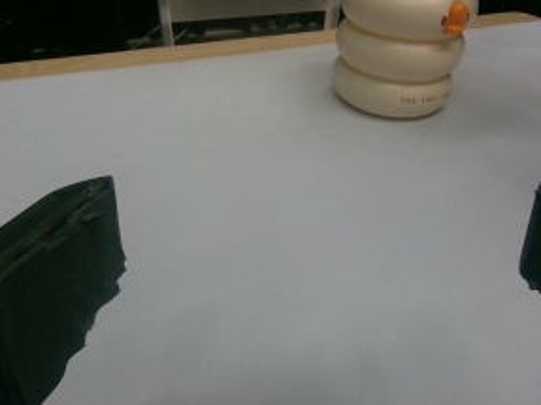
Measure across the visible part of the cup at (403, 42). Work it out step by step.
True size ≈ 9.7 cm
Endpoints: (337, 30), (461, 54)
Size in pixels = sqrt((461 - 337)^2 + (54 - 30)^2) = 126 px
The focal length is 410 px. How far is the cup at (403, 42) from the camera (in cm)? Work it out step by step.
Depth = focal length * true size / size in pixels = 410 * 9.7 / 126 = 31.6 cm
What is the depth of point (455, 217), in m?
0.247
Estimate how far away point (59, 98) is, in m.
0.342
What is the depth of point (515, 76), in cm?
41.8
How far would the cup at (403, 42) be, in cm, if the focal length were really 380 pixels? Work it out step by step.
Depth = focal length * true size / size in pixels = 380 * 9.7 / 126 = 29.3 cm
